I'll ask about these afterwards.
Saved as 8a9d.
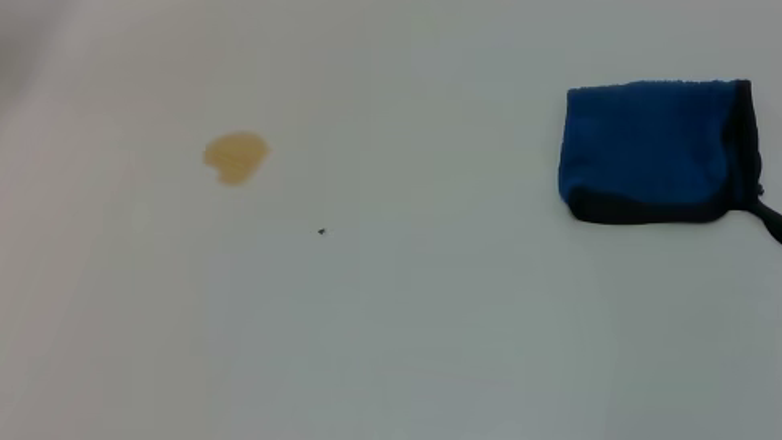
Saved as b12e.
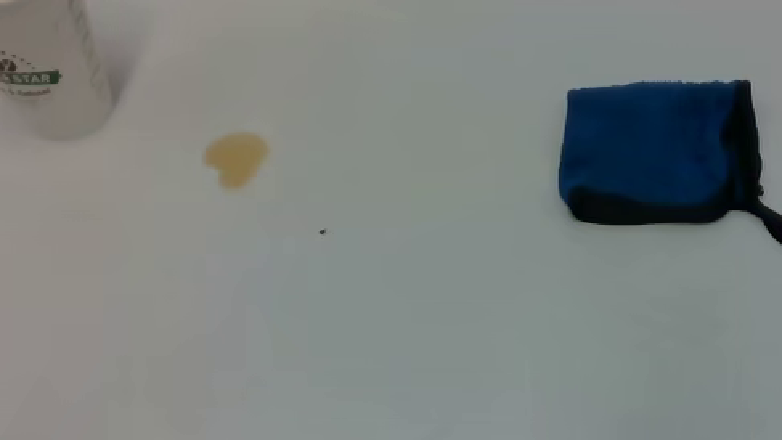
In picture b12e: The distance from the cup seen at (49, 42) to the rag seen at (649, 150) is 36.7 centimetres.
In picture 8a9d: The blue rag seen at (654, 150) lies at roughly 62.2 centimetres from the camera.
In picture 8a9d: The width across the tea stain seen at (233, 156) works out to 4.0 centimetres.
